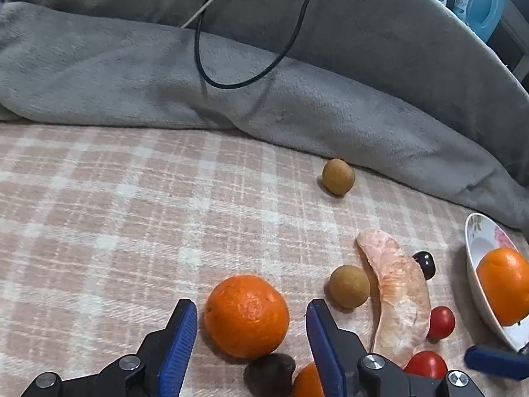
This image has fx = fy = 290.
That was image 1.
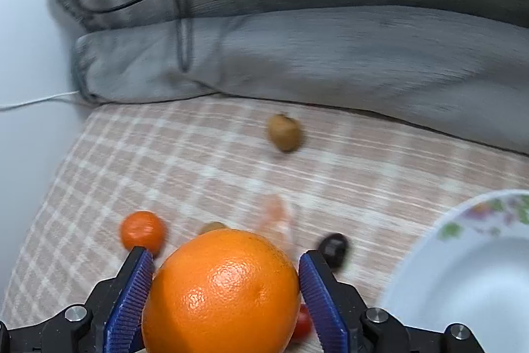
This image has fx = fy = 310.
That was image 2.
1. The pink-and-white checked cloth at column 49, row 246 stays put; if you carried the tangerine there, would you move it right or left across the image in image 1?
left
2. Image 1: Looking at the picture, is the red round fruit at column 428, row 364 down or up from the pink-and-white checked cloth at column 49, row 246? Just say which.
down
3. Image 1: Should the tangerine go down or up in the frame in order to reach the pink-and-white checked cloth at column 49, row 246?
up
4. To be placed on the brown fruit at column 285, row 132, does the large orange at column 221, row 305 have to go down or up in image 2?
up
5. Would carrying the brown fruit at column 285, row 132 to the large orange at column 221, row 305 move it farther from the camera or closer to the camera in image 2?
closer
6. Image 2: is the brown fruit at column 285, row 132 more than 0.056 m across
no
